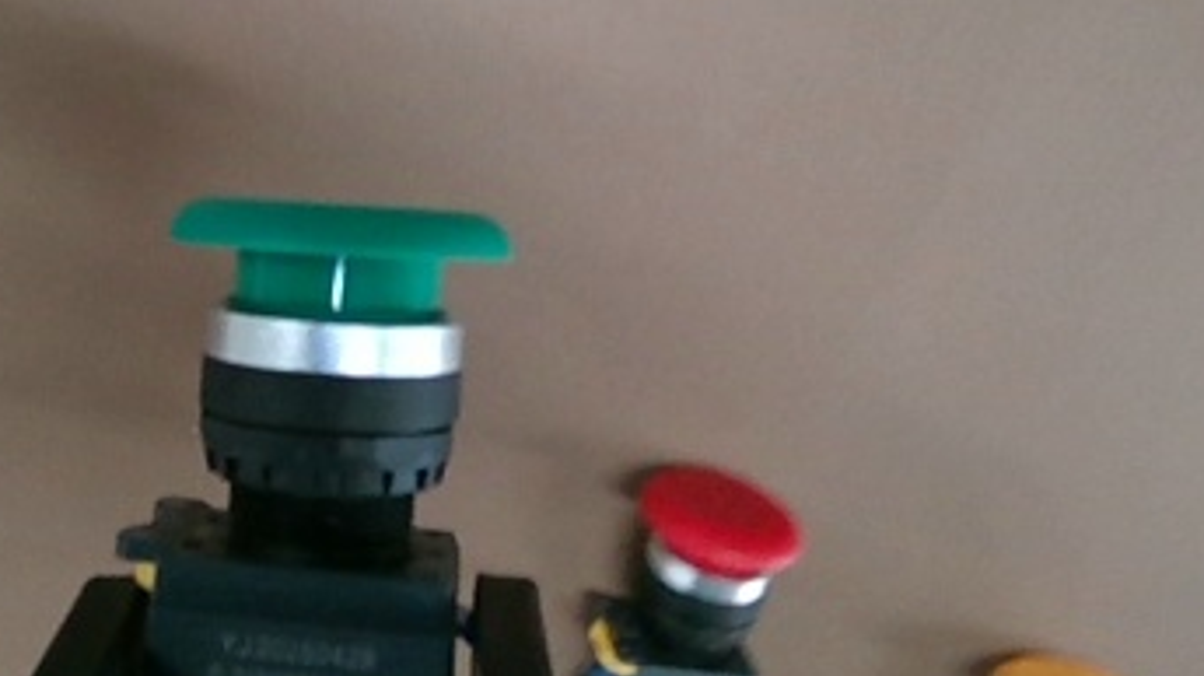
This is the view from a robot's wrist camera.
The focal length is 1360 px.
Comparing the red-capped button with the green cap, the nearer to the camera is the green cap.
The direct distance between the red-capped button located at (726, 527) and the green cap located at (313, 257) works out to 8 in.
